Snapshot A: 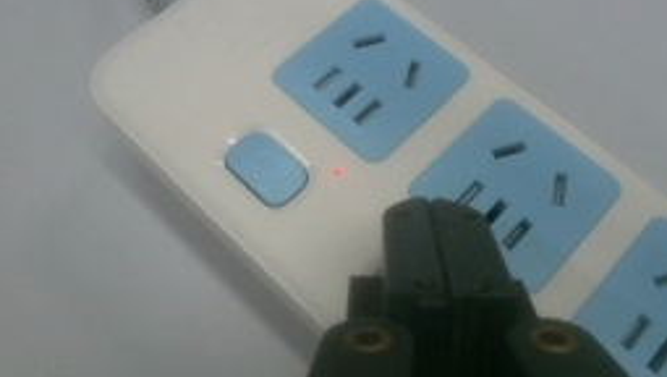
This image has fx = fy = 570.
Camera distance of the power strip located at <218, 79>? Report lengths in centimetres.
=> Roughly 13.4 centimeters.
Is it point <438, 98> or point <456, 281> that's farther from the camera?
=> Point <438, 98>.
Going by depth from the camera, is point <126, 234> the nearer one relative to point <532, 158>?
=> No.
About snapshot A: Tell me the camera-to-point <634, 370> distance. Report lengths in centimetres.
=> Roughly 10.2 centimeters.
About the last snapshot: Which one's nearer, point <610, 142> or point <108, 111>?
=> Point <108, 111>.
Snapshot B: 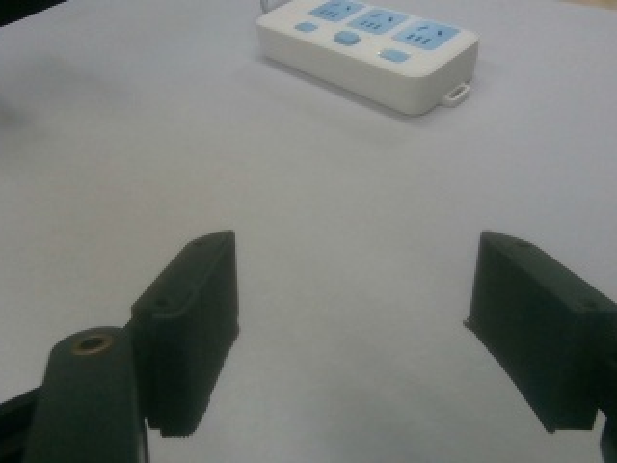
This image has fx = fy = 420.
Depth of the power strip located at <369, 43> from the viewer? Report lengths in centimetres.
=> Roughly 28.3 centimeters.
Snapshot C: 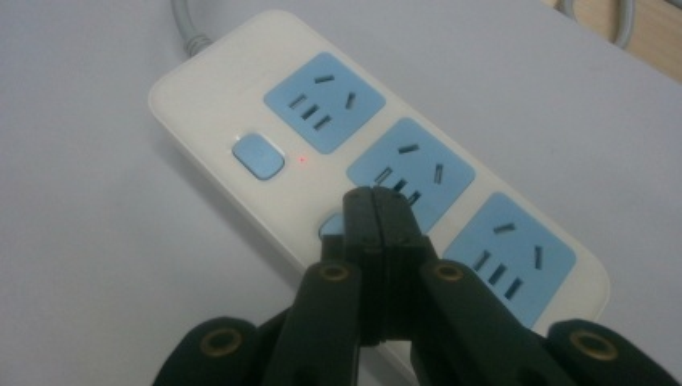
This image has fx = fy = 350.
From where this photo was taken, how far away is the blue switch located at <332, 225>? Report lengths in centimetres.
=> Roughly 11.3 centimeters.
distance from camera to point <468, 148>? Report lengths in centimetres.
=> Roughly 16.3 centimeters.
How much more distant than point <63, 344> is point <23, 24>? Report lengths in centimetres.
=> Roughly 4.8 centimeters.
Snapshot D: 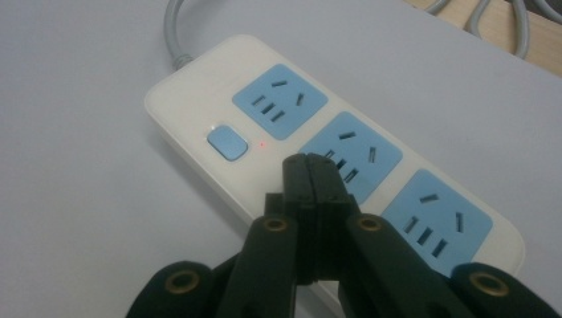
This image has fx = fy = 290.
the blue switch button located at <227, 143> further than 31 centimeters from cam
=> No.
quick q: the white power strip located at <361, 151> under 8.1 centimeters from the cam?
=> No.
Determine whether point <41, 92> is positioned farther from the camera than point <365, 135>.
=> Yes.
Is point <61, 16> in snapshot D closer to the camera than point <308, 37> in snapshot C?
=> No.
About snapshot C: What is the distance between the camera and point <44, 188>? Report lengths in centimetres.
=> Roughly 14.2 centimeters.
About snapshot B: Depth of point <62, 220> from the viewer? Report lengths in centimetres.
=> Roughly 25.4 centimeters.
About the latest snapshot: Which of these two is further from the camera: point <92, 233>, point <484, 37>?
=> Point <484, 37>.
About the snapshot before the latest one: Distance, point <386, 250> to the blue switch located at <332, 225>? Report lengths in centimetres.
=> Roughly 4.0 centimeters.
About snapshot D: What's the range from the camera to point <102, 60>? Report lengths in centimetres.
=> Roughly 18.7 centimeters.
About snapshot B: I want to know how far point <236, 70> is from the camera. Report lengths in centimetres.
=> Roughly 34.5 centimeters.
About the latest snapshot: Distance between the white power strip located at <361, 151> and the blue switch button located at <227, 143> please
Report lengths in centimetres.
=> Roughly 5.8 centimeters.
